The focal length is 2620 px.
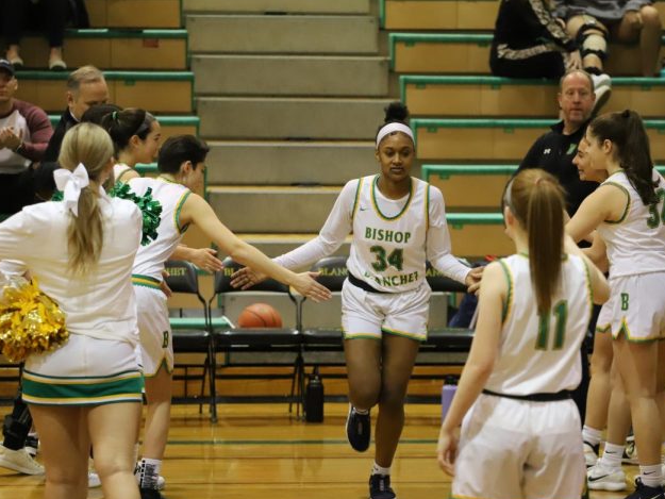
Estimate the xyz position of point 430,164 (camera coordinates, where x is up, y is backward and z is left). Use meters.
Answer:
(0.67, -20.66, -0.77)

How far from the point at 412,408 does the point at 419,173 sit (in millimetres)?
3646

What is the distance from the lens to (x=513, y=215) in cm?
751

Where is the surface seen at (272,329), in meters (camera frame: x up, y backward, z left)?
(-0.52, -16.96, 0.39)

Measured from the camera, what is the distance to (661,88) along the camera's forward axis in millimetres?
21442

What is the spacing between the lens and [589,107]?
1358cm

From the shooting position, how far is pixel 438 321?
19.1 m

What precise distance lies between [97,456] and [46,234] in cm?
72

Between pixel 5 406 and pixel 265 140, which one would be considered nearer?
pixel 5 406

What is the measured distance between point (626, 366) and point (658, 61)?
10815 mm

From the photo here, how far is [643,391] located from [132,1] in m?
12.2

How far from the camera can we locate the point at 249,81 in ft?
73.9

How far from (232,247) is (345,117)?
11502 millimetres

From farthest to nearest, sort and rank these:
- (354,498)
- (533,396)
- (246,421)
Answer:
(246,421) → (354,498) → (533,396)

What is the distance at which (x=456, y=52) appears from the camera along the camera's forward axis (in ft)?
72.7

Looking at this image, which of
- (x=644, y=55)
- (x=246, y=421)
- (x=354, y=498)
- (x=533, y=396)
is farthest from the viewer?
(x=644, y=55)

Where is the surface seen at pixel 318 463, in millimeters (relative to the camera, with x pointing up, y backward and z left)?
(-1154, -14144, 75)

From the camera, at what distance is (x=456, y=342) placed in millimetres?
16817

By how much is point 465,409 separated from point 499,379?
16cm

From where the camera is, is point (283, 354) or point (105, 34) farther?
point (105, 34)

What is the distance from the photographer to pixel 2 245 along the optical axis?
8.20 meters

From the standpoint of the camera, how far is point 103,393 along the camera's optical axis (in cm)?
829

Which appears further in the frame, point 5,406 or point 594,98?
point 5,406
